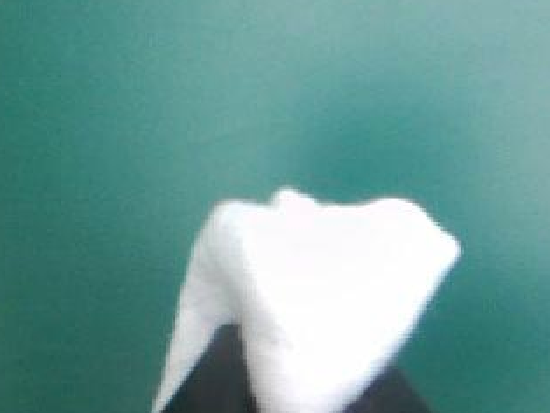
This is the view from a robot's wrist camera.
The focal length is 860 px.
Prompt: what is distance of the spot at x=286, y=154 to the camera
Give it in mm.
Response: I'd say 167 mm.

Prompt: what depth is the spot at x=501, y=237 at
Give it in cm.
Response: It's 16.3 cm away.

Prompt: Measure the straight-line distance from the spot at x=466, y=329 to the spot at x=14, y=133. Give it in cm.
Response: Straight line: 9.7 cm.

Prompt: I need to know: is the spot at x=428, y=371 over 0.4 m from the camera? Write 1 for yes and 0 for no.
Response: 0

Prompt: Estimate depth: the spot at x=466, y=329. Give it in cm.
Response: It's 16.6 cm away.

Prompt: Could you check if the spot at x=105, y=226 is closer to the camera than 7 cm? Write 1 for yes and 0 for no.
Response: 0

